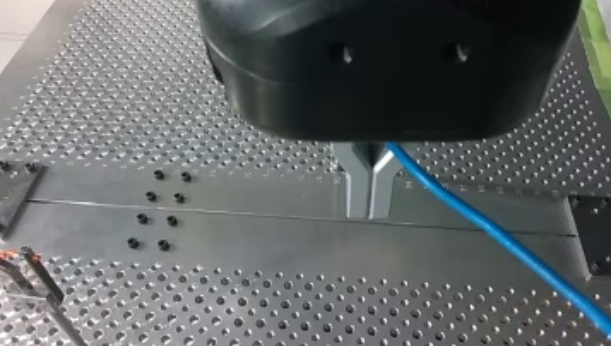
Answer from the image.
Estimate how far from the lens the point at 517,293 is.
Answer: approximately 48.0 centimetres
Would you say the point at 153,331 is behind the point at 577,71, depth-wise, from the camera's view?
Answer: no
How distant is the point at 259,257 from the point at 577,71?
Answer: approximately 50.6 centimetres
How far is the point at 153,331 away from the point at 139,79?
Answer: approximately 36.0 centimetres
